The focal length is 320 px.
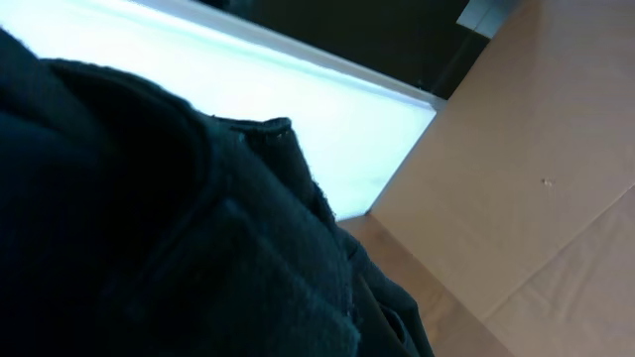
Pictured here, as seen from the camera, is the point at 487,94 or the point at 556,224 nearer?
the point at 556,224

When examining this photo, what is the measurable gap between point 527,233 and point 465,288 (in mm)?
207

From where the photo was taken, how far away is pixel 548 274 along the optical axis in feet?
2.334

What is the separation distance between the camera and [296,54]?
1.516 feet

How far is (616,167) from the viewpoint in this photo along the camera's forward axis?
2.073 ft

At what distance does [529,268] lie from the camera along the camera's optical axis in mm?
735

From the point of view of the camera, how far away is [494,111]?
771 millimetres

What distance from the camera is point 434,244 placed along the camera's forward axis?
2.870ft

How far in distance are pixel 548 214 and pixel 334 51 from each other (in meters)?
0.590

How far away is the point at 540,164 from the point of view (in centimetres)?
71.5

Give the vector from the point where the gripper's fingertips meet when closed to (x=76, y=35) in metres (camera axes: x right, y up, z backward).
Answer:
(-0.216, 0.162, -0.188)

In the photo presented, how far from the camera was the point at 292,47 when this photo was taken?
1.492 ft

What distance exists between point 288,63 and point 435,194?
583 millimetres

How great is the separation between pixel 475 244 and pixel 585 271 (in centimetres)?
21.9

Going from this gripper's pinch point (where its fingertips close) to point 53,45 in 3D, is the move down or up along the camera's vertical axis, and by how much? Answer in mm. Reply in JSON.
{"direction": "up", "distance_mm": 151}

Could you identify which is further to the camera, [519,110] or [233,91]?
[519,110]

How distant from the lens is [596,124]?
0.648 metres

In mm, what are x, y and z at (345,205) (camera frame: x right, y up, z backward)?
(69, -72, -875)

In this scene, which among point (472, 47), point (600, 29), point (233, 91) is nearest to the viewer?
point (233, 91)

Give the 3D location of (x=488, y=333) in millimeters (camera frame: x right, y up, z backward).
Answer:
(421, -387, -799)

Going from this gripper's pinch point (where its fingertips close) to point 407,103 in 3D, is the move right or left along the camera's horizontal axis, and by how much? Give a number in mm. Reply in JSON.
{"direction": "right", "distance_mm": 203}

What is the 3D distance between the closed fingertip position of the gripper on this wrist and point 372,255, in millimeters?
762

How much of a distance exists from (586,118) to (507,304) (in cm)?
45.2

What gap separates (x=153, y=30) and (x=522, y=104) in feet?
2.473

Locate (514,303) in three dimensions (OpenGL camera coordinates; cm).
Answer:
(46.0, -29.6, -75.6)

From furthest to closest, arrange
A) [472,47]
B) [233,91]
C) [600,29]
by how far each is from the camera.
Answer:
[472,47] > [600,29] > [233,91]

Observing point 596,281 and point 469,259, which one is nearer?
point 596,281
